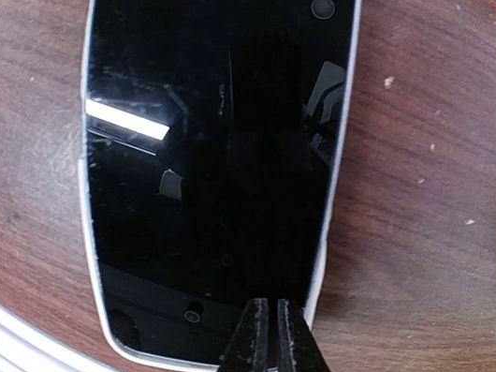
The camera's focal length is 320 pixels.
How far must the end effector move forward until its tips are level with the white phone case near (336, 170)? Estimated 1.9 cm.
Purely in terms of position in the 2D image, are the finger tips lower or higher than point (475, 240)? The finger tips are lower in the 2D image.
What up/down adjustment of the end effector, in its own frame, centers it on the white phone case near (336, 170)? Move 4.4 cm up.
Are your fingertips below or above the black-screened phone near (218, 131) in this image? In the image, the fingertips are below the black-screened phone near (218, 131).
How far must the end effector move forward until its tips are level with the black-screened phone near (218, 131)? Estimated 2.0 cm.
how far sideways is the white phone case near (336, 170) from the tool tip It's 1.8 cm right.
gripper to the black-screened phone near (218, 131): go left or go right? The answer is left.
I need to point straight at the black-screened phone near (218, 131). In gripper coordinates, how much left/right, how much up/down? Shift 1.6 cm left and 5.5 cm up.
